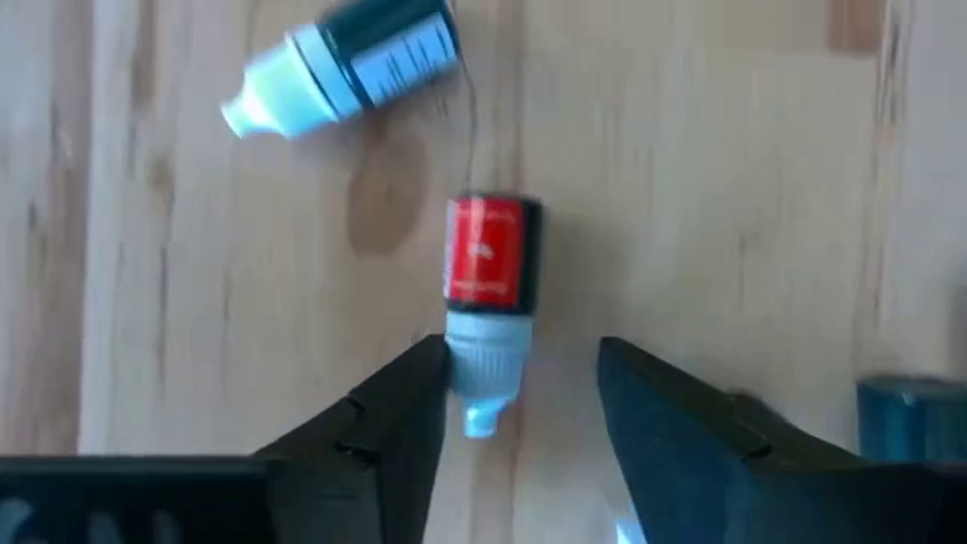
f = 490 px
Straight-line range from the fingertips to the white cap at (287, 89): 7.4 cm.
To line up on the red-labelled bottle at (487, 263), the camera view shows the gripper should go up.
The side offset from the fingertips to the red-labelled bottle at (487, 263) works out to 1.0 cm to the left.
